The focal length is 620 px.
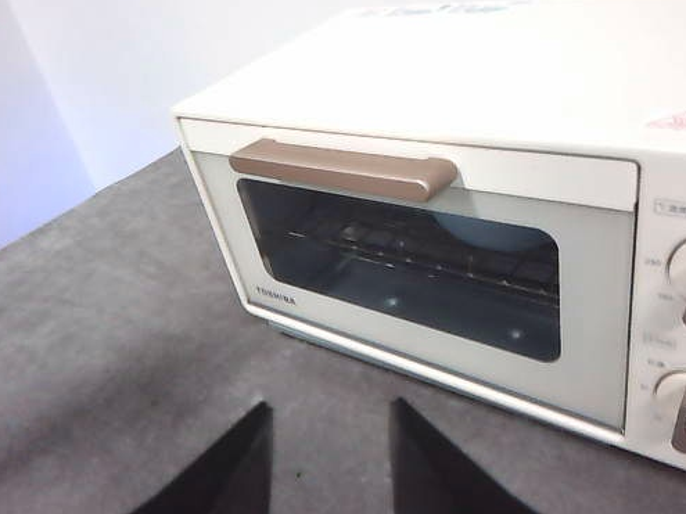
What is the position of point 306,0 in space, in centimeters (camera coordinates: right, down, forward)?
(-4.2, -30.0, 73.9)

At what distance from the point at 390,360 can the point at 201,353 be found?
0.581 ft

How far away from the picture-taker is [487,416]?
0.407m

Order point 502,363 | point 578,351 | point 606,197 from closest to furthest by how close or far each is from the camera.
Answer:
point 606,197, point 578,351, point 502,363

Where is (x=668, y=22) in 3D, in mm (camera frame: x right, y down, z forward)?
(178, -128, 351)

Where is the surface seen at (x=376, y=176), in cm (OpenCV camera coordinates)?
(1.6, -3.8, 29.8)

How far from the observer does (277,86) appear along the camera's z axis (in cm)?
41.1

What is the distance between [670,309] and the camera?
0.271 metres

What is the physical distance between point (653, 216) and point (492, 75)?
0.126 m

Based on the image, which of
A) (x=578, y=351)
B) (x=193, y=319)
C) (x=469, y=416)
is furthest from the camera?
(x=193, y=319)

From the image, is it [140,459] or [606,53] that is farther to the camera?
[140,459]

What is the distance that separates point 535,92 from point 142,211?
59.1cm

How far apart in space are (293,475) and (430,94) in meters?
0.248

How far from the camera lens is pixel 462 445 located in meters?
0.392

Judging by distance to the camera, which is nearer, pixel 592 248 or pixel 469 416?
pixel 592 248

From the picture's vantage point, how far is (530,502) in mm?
351

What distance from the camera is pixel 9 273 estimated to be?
0.717 meters

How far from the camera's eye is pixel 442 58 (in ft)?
1.260

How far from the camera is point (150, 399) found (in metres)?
0.485

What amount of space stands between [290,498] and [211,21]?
643mm

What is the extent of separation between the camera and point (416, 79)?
362 mm

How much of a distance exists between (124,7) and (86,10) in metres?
0.075

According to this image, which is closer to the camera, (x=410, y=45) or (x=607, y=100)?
(x=607, y=100)
